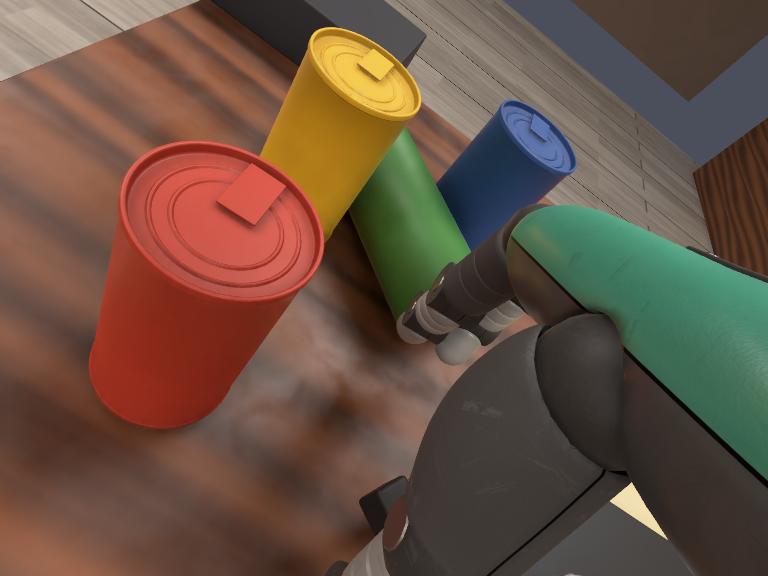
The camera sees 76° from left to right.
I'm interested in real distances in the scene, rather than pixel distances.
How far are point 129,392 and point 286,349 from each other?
0.290 feet

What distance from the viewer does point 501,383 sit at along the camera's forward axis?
0.097 m

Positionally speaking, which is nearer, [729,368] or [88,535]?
[729,368]

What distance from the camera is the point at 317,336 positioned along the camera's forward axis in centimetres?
27.8

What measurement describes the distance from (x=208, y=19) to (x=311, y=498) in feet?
1.181

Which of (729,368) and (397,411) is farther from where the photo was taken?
(397,411)

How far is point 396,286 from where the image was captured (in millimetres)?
286

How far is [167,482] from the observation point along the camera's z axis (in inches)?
7.97

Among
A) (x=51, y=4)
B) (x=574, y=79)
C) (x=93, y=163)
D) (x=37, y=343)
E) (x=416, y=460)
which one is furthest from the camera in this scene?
(x=574, y=79)

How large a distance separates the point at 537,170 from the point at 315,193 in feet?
0.432

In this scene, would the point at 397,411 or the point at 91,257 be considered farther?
the point at 397,411

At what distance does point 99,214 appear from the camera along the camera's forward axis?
0.824 feet

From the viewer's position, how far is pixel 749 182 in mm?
3080

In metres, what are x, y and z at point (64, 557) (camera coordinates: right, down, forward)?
(-0.113, 0.095, 0.174)

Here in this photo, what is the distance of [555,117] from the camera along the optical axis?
112.61 inches

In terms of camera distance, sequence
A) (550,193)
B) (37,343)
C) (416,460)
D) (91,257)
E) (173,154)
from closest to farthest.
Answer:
(416,460), (173,154), (37,343), (91,257), (550,193)

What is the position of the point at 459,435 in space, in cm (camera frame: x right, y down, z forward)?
(1.5, 3.0, 10.1)

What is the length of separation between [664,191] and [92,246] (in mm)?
3524

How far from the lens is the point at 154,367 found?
0.553ft

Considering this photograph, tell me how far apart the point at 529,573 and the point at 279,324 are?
182 mm

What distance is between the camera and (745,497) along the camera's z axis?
0.203 feet

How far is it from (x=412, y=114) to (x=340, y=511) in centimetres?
19.3

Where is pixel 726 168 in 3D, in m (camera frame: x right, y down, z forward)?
(2.332, -0.814, 3.365)
